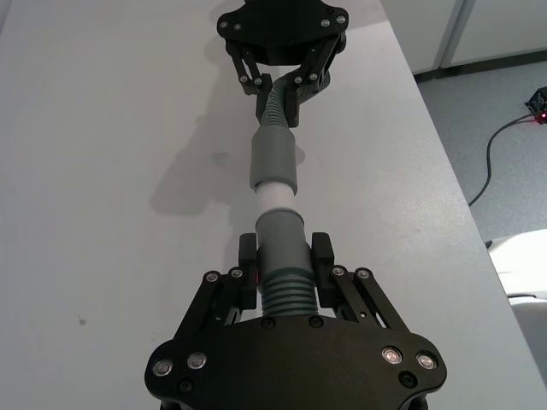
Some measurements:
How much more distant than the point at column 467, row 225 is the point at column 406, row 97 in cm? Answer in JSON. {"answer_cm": 6.7}
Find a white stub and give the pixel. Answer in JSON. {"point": [275, 196]}
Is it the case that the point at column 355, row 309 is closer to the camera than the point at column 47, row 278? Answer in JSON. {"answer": true}
